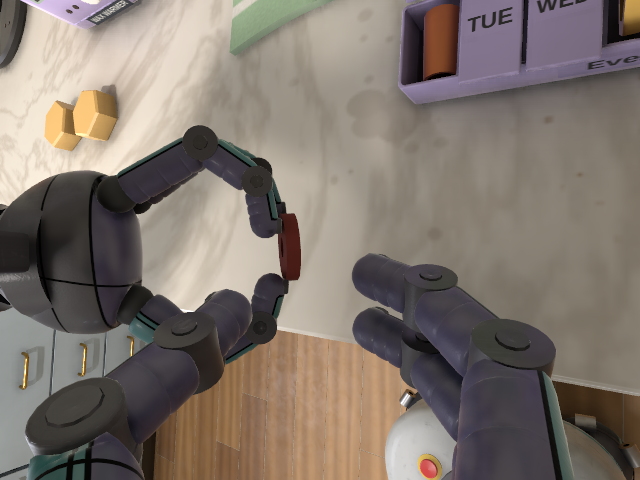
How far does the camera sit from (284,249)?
0.139 metres

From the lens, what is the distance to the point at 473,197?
19.7 cm

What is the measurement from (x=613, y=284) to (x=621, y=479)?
0.682 metres

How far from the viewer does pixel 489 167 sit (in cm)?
19.3

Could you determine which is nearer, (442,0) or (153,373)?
(153,373)

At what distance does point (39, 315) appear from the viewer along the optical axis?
12.5 centimetres

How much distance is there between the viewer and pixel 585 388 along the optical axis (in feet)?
2.665

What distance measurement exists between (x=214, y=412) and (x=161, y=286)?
1270 millimetres

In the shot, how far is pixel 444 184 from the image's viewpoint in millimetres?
206

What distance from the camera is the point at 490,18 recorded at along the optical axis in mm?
171

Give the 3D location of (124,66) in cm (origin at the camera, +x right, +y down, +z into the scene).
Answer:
(-20.2, -17.9, 39.5)

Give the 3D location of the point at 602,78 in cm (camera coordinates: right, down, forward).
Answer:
(12.5, -7.2, 17.0)

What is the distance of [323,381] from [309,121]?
3.441 feet

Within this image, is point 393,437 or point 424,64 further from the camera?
point 393,437

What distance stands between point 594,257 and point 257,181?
0.489 feet

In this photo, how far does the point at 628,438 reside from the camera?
769 millimetres

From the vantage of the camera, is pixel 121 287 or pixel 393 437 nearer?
pixel 121 287

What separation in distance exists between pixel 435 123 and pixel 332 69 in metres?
0.083

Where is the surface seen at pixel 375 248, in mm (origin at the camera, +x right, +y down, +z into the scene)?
(33, 5, 226)

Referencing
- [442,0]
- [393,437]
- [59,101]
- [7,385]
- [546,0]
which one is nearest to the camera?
[546,0]

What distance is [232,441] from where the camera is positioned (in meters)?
1.368

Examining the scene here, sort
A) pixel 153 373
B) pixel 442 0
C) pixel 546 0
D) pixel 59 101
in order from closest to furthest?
1. pixel 153 373
2. pixel 546 0
3. pixel 442 0
4. pixel 59 101

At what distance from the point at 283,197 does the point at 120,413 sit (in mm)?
216
